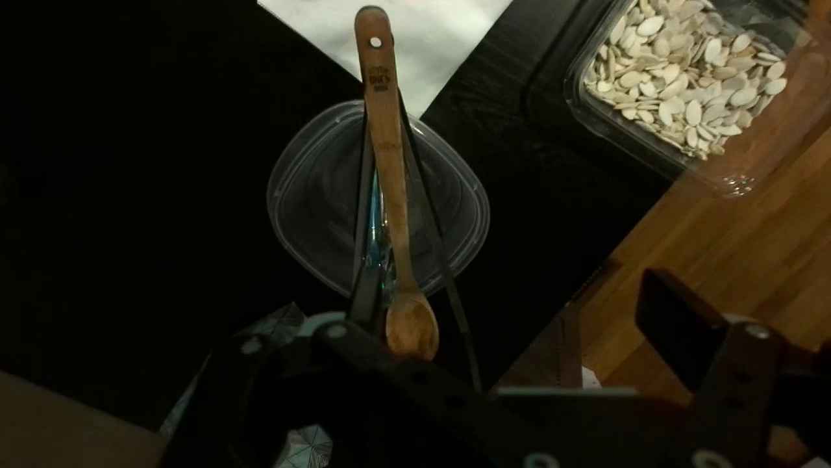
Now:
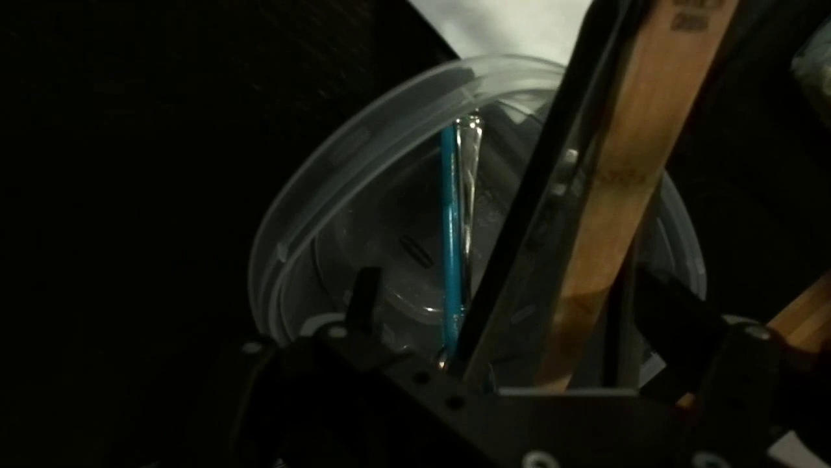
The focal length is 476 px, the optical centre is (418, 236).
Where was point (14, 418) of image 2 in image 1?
[183, 297]
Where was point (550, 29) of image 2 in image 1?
[422, 72]
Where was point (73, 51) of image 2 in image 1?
[200, 111]
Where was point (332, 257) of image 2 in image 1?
[326, 203]
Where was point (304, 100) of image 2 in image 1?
[302, 122]
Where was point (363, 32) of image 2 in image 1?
[326, 86]
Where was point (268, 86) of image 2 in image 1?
[285, 117]
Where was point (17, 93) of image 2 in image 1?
[179, 132]
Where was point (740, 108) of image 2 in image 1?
[551, 100]
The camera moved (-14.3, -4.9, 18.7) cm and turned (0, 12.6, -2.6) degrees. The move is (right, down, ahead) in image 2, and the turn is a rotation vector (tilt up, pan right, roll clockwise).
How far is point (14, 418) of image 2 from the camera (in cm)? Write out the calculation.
In image 1: (183, 297)
Lens distortion: small
Corrected for the turn = (183, 297) rotated by (0, -12.6, 2.6) degrees = (31, 291)
Disparity in y = 291 - 418 = -127 px
Pixels from centre = 291 - 236 = 55 px
Depth = (focal length * move down - pixels from centre * move ahead) / disparity = (476 * (-4.9) - 55 * 18.7) / (-127) = (-2332.4 - 1028.5) / (-127) = -3360.9 / (-127) = 26.5 cm
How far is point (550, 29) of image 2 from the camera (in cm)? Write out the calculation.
In image 1: (422, 72)
Lens distortion: small
Corrected for the turn = (422, 72) rotated by (0, -12.6, 2.6) degrees = (324, 67)
Disparity in x = 324 - 550 = -226 px
Pixels from centre = 324 - 418 = -94 px
Depth = (focal length * move right - pixels from centre * move ahead) / disparity = (476 * (-14.3) - (-94) * 18.7) / (-226) = (-6806.8 - (-1757.8)) / (-226) = -5049 / (-226) = 22.3 cm
